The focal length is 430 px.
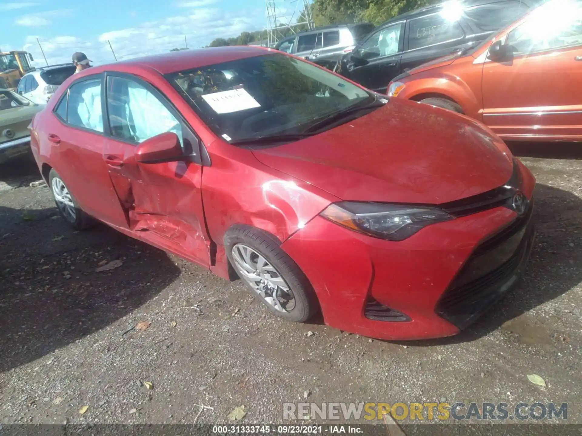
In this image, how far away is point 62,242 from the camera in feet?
14.7

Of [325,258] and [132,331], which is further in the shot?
[132,331]

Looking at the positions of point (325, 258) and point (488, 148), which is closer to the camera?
point (325, 258)

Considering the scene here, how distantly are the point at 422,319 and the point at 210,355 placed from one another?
4.16ft

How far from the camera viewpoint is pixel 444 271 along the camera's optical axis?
82.1 inches

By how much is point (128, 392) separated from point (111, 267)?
1.66 meters

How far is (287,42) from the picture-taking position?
1413 cm

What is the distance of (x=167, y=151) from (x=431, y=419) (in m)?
2.05

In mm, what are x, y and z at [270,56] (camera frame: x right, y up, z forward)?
(-169, 1316, 3539)

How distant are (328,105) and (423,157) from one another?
0.98 metres

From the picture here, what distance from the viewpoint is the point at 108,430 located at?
7.37 feet

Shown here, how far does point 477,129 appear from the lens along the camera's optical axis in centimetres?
291

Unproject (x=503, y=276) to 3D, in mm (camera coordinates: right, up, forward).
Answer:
(1189, -327, 2436)

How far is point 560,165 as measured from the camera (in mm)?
4363

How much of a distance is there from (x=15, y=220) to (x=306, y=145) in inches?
173

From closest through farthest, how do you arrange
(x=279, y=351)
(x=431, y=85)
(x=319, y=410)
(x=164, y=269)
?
(x=319, y=410), (x=279, y=351), (x=164, y=269), (x=431, y=85)

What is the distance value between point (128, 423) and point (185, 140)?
5.43ft

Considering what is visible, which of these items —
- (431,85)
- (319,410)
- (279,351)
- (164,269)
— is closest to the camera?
(319,410)

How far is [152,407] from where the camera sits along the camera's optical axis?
7.68ft

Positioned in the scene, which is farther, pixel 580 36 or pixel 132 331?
pixel 580 36

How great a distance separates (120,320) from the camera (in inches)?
122

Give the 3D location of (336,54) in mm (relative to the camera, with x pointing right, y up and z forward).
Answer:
(1251, 4464, 11852)

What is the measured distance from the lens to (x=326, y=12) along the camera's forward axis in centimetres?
2719
